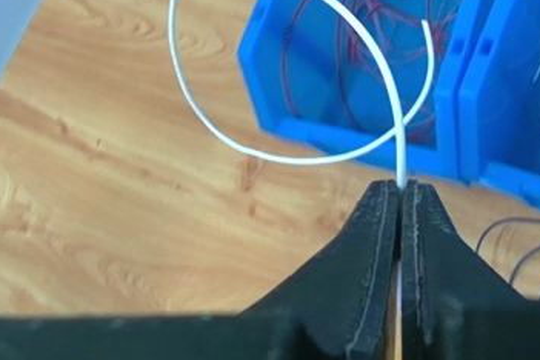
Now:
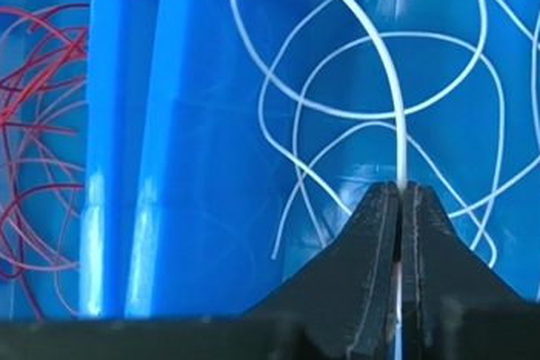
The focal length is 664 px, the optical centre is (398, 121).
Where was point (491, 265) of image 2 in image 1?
out of view
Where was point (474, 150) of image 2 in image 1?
out of view
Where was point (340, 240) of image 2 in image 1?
on the gripper
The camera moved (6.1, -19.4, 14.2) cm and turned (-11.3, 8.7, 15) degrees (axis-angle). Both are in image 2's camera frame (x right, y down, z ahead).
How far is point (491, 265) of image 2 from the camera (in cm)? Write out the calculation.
Same point in image 1: out of view, so can't triangulate
Depth by eye ≈ 30.3 cm
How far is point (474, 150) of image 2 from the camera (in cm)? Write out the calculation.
Same point in image 1: out of view, so can't triangulate
Depth by eye ≈ 31.0 cm
